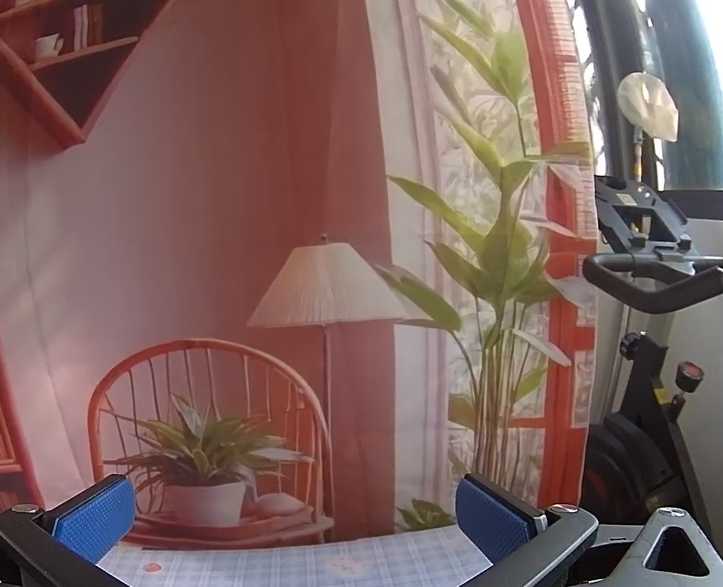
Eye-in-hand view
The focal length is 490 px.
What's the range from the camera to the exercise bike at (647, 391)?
Roughly 33.3 in from the viewpoint.
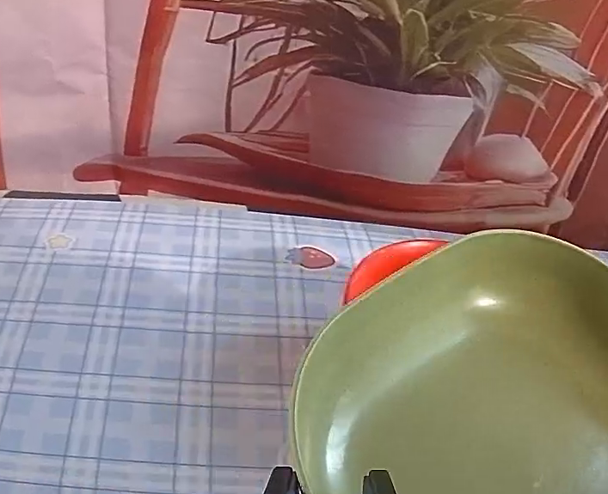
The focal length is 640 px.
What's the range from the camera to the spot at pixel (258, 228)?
Roughly 17.6 in from the viewpoint.
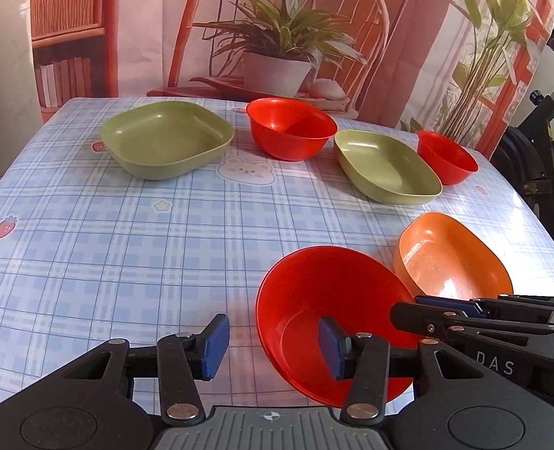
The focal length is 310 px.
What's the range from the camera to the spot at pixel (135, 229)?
Roughly 10.4 in from the viewpoint.
